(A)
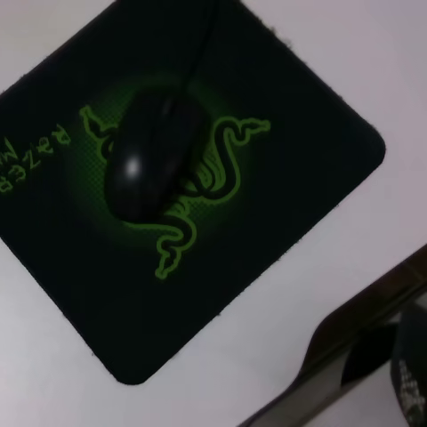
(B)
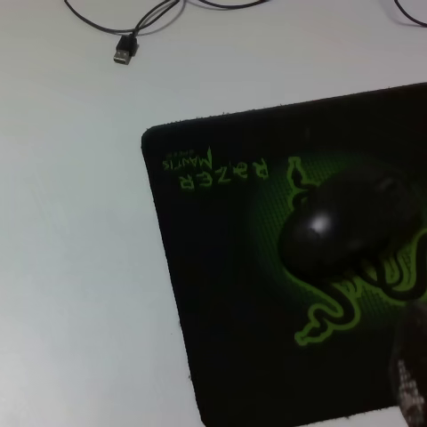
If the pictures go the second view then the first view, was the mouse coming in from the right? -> yes
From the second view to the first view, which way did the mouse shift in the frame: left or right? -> left
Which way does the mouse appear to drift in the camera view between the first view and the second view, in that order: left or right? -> right
